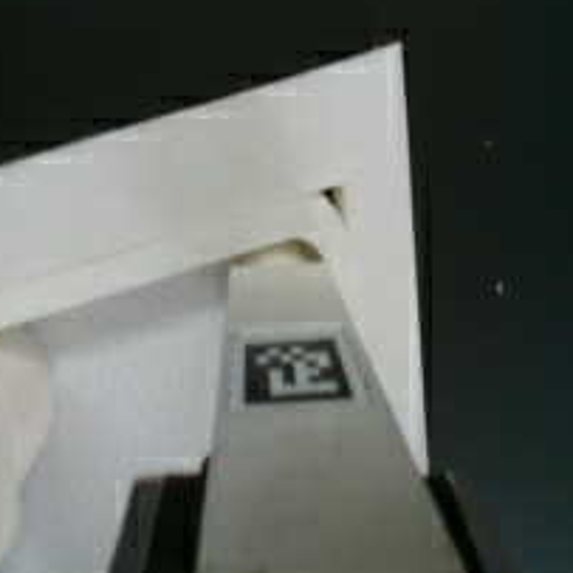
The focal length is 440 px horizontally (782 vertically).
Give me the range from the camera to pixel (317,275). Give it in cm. Estimated at 14.1 cm.
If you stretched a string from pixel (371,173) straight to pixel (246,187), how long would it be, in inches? About 1.6 in.
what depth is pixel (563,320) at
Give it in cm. It's roughly 18.2 cm from the lens.
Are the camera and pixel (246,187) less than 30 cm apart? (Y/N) Y.
